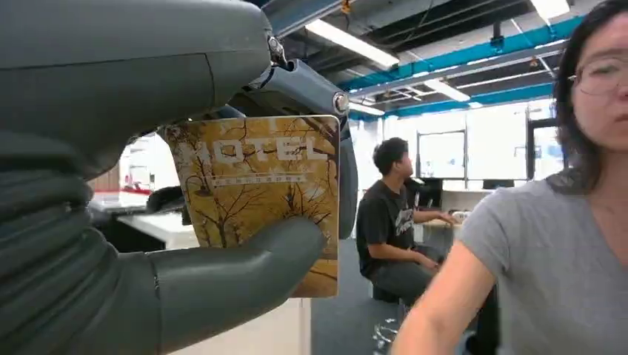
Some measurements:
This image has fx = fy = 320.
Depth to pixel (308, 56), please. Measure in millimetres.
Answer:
4112 millimetres
